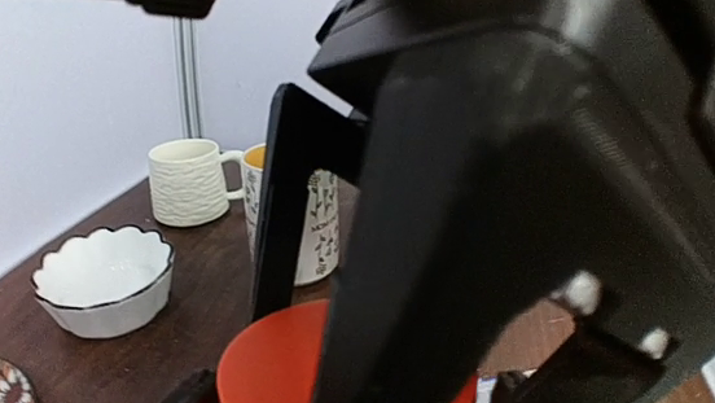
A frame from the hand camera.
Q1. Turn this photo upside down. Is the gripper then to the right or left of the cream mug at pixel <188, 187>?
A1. left

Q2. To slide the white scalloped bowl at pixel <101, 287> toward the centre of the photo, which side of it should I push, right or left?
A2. left

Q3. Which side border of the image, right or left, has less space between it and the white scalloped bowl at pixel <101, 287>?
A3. left

